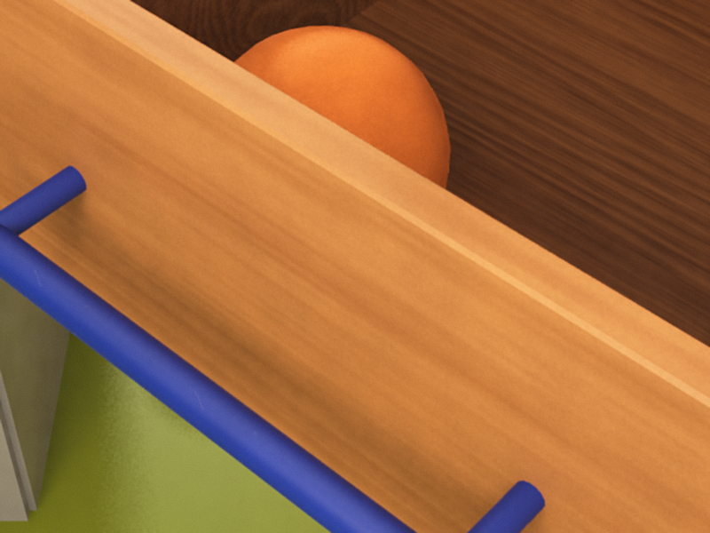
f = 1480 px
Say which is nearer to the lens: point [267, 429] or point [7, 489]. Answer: Point [267, 429]
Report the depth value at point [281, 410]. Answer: 38.1 centimetres
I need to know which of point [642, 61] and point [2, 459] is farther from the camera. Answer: Point [2, 459]
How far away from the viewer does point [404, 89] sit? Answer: 40.4 centimetres
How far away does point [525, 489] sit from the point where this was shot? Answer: 31.7 centimetres
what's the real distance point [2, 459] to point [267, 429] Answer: 39.2 centimetres
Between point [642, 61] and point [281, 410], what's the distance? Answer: 21.1 centimetres
